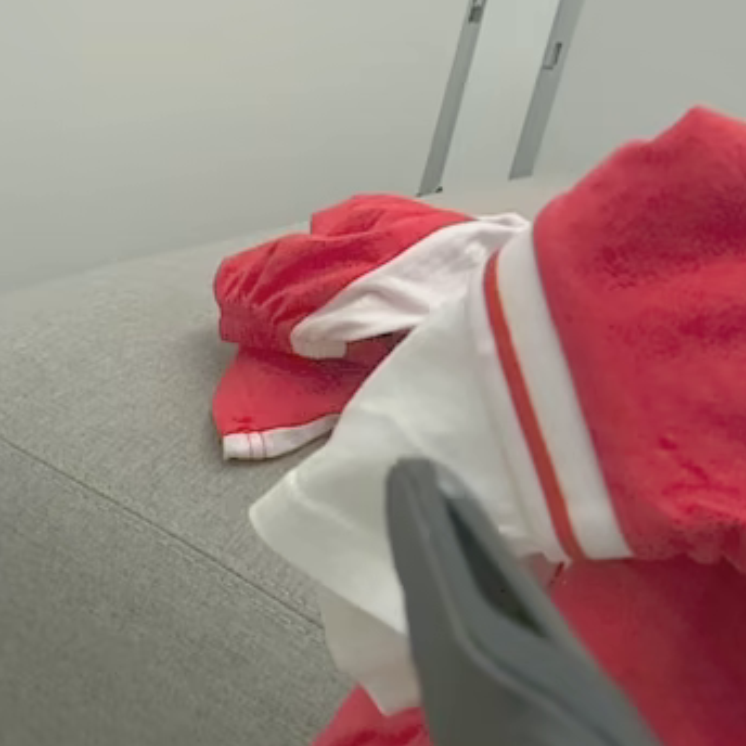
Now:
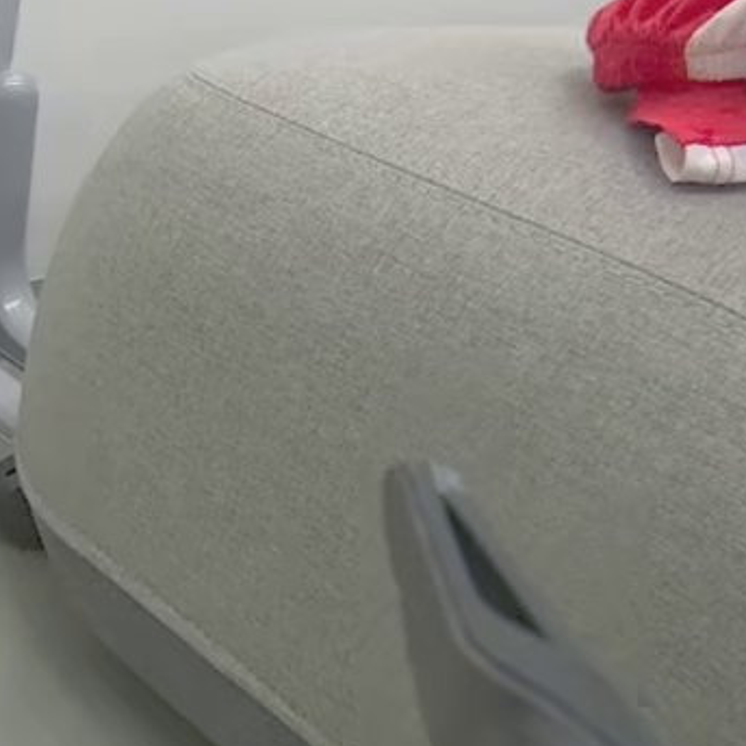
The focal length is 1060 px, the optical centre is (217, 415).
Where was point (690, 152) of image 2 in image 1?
[230, 439]
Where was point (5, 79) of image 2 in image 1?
out of view
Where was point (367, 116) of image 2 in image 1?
[7, 402]
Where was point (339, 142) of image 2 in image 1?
out of view
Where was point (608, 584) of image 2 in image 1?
out of view
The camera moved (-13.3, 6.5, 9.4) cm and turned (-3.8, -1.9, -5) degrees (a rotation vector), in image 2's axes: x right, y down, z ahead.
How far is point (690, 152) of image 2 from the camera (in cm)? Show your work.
Same point in image 1: (230, 439)
Lens distortion: small
With the camera's turn undone = (230, 439) rotated by (3.8, 1.9, 5) degrees = (266, 371)
Shift in x = 266 − 690 = -424 px
Pixels from centre = 266 − 217 = 49 px
Depth = (focal length × move right − pixels from centre × move ahead) / shift = (1060 × (-13.3) − 49 × 9.4) / (-424) = (-14098 − 460.6) / (-424) = -14558.6 / (-424) = 34.3 cm
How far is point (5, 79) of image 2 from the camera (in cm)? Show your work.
Same point in image 1: out of view, so can't triangulate
Depth ≈ 69.2 cm
